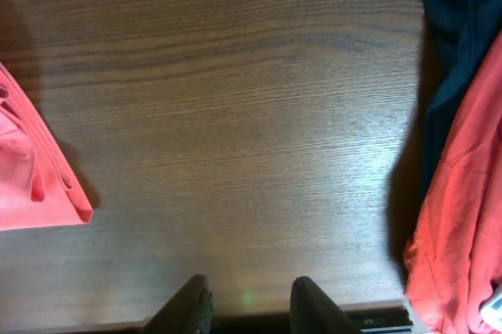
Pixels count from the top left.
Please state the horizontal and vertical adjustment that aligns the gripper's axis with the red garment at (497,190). right 7.0 inches, down 1.3 inches
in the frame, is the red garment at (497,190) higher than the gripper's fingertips yes
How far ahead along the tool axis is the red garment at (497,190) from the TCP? roughly 5.1 inches
